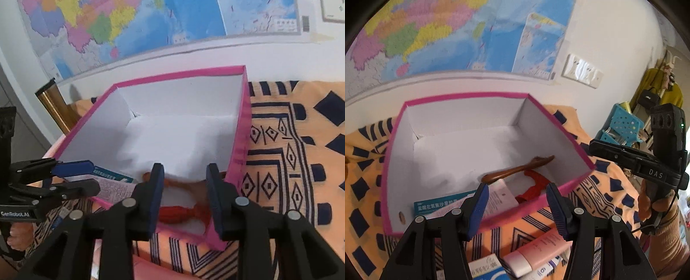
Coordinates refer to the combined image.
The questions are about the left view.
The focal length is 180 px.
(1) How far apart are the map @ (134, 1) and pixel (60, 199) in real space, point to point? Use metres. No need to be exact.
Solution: Around 0.35 metres.
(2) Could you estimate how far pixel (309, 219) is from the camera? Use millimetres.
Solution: Around 152 millimetres.
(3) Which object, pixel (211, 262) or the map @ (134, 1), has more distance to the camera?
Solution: The map @ (134, 1).
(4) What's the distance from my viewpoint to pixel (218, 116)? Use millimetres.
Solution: Around 330 millimetres.
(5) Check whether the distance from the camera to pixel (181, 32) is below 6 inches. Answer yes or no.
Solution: No.
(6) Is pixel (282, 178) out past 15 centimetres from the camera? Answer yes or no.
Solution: Yes.
